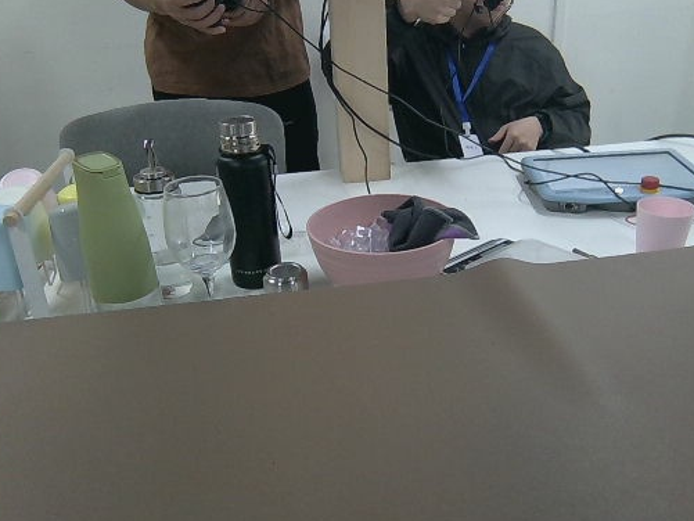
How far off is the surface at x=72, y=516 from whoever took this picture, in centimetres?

41.9 centimetres

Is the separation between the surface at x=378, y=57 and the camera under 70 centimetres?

no

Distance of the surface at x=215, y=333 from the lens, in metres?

0.602 metres

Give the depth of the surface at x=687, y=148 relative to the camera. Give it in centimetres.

128.4 centimetres

